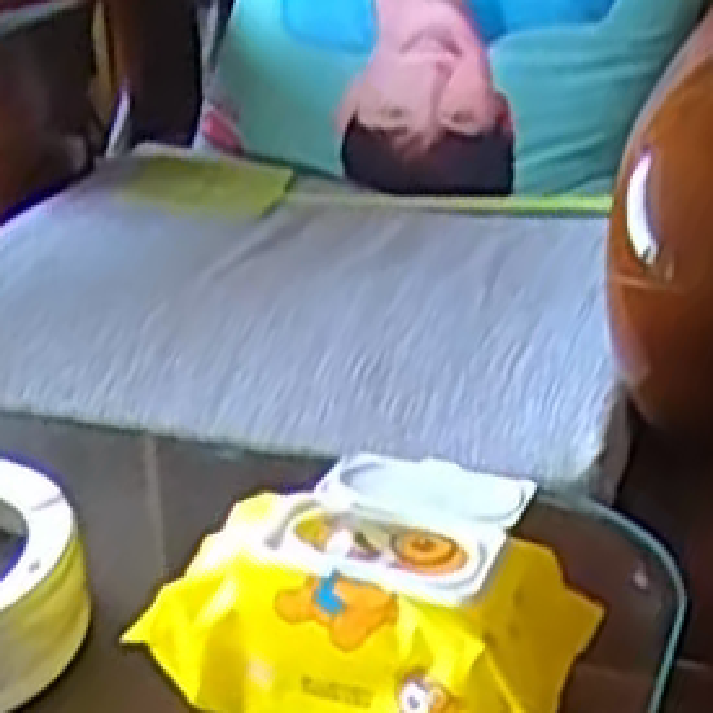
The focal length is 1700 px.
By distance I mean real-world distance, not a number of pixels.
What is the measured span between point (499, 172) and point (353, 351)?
0.30 meters

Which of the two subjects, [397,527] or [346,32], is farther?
[346,32]

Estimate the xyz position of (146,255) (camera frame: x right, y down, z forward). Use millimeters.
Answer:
(-156, -75, 1277)

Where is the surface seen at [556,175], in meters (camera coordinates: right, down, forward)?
(0.158, -0.143, 1.354)

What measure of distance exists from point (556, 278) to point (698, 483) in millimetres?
191

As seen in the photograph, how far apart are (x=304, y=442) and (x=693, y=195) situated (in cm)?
28.7

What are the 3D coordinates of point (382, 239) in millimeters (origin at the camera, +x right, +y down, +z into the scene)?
(20, -89, 1312)

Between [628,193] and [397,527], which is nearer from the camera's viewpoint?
[397,527]

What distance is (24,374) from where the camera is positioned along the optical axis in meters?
1.15

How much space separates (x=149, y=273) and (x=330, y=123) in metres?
0.27

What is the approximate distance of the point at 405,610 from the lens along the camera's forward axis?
643 millimetres

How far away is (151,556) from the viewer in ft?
2.87

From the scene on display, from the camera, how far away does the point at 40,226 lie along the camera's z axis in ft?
4.35

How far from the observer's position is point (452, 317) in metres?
1.17

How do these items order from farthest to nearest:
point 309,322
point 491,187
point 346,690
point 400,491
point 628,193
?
point 491,187 > point 309,322 > point 628,193 > point 400,491 > point 346,690

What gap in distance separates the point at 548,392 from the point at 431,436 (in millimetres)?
80

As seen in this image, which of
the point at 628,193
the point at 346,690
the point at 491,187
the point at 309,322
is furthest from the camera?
the point at 491,187

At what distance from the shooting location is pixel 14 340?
1.18m

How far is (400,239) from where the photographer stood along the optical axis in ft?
4.28

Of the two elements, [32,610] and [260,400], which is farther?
[260,400]

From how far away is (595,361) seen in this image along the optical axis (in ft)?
3.58

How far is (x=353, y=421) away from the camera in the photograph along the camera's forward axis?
1071mm

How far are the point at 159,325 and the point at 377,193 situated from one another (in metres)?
0.31
